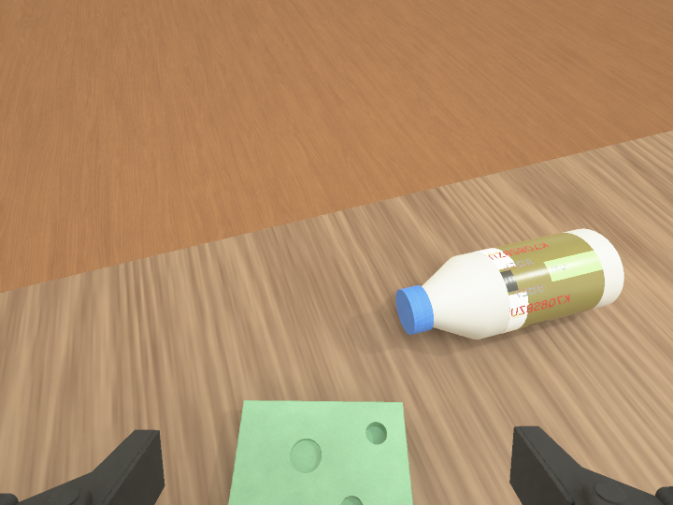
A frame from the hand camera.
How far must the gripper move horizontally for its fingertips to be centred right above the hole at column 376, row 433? about 47 mm
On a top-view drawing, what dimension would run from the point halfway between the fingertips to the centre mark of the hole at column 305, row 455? about 31 mm
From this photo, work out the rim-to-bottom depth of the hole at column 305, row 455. about 3 mm
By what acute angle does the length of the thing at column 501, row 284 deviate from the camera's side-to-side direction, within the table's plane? about 16°
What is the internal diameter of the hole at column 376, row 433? about 12 mm
